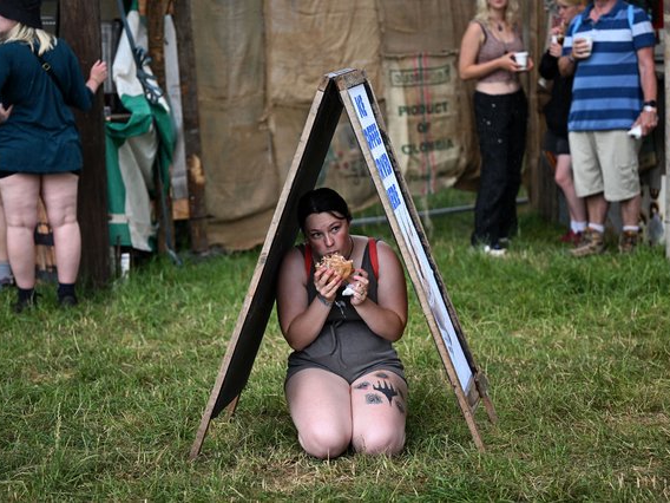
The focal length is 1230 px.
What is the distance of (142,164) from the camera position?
877cm

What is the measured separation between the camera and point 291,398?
4.99 meters

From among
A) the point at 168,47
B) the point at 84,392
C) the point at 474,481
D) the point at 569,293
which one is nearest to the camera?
the point at 474,481

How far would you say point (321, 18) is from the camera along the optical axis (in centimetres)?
931

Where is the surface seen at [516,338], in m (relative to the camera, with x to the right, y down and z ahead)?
(0.97, 0.46, 6.55)

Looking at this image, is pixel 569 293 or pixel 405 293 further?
pixel 569 293

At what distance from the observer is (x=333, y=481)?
4.60 meters

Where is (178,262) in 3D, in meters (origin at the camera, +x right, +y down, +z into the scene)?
(-1.13, 0.08, 8.90)

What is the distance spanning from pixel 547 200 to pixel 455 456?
5.87 metres

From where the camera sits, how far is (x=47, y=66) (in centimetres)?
718

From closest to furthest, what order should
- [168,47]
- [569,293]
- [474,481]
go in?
[474,481] → [569,293] → [168,47]

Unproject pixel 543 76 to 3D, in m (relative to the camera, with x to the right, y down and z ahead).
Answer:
(1.52, -1.28, 8.94)

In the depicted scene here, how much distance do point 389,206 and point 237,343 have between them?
796 mm

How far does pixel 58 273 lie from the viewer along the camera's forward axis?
7.66 metres

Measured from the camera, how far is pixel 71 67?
24.0ft

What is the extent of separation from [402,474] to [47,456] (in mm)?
1476

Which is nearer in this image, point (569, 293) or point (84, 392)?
point (84, 392)

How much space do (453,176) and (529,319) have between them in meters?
3.17

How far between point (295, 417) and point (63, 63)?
10.7ft

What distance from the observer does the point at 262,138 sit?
30.5 feet

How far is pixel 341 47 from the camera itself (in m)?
9.39

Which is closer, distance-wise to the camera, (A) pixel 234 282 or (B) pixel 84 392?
(B) pixel 84 392

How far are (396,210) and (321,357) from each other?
2.42ft
